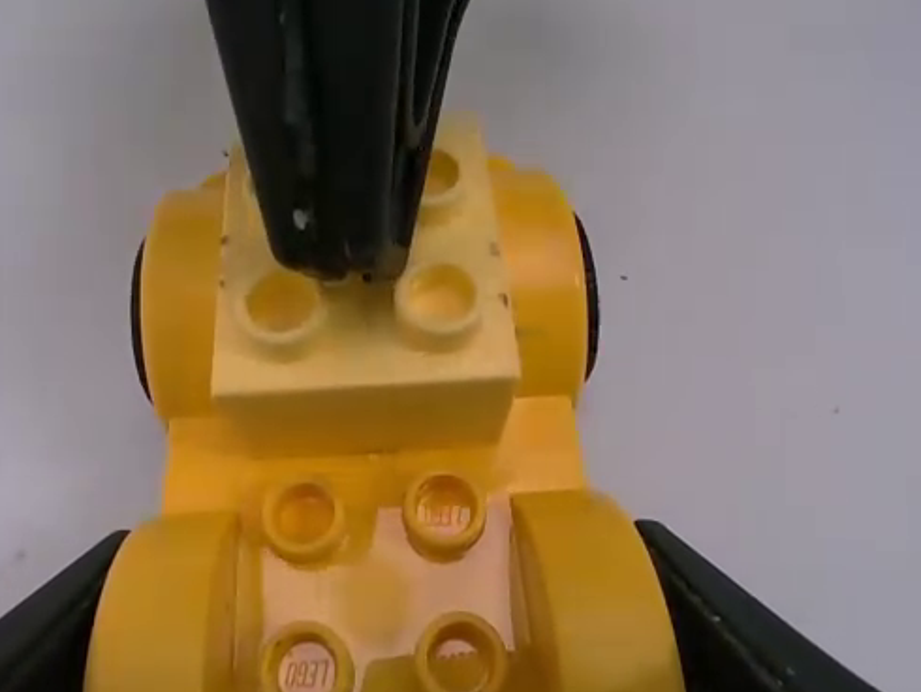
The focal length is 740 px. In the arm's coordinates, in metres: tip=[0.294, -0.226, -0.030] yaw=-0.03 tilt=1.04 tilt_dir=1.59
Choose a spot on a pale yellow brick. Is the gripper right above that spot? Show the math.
Pale yellow brick: at (365, 373)
Going straight down, the gripper lands at: (384, 568)
Offset right in the picture ≈ 0.001 m
Offset up in the picture ≈ 0.012 m
Picture right, in the arm's axes = (cos(yaw), sin(yaw)) = (cos(-0.03), sin(-0.03)) = (1.000, -0.030)
Picture up, in the arm's axes = (-sin(yaw), cos(yaw)) = (0.030, 1.000)
Move = offset right × picture right + offset up × picture up = 0.001 × (1.000, -0.030) + 0.012 × (0.030, 1.000) = (0.001, 0.012) m
Target = tip + move = (0.294, -0.226) + (0.001, 0.012) = (0.295, -0.214) m
Distance to move = √(0.001² + 0.012²) = 0.012 m
Lined up (within 0.02 m)? 0.012 < 0.02, so yes
